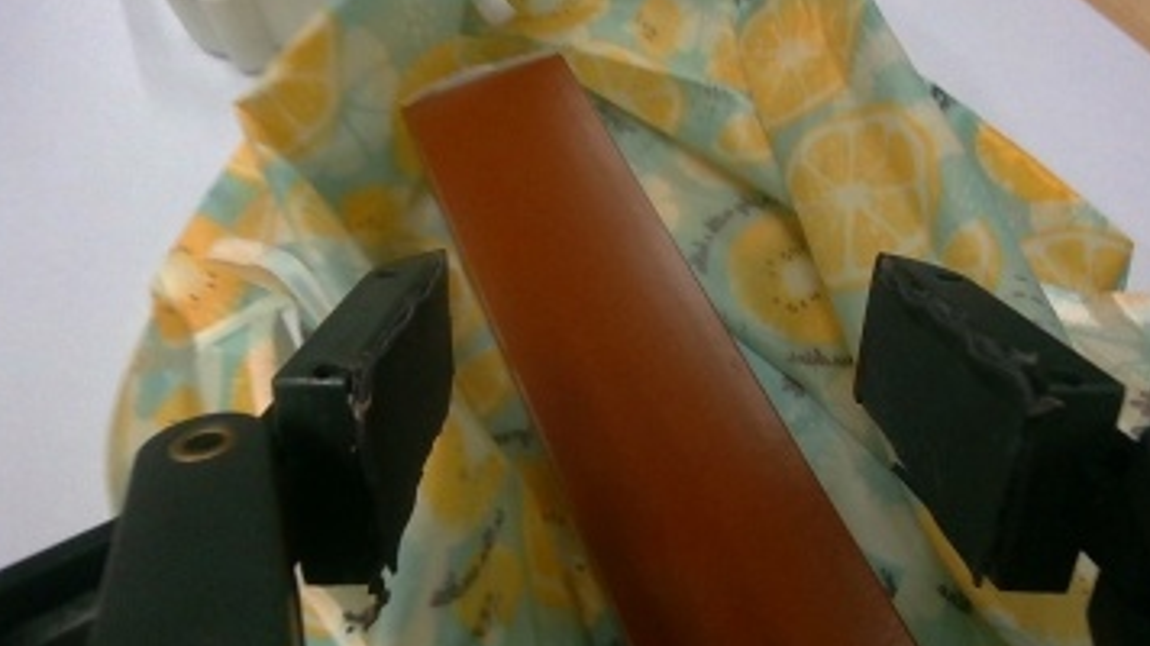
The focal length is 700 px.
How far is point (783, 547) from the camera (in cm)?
13.6
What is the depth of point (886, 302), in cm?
9.0
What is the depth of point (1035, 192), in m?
0.21
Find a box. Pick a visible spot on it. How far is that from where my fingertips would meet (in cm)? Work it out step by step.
Where the fingertips would meet: pixel (642, 311), depth ≈ 11.2 cm
Box: pixel (631, 353), depth ≈ 15.6 cm
Forward = object depth - fingertip depth = 15.6 - 11.2 = 4.4 cm
Right of the fingertips ≈ 0.1 cm
Down from the fingertips ≈ 1.2 cm
Total distance = √(forward² + right² + down²) = √(4.4² + 0.1² + 1.2²) = 4.6 cm
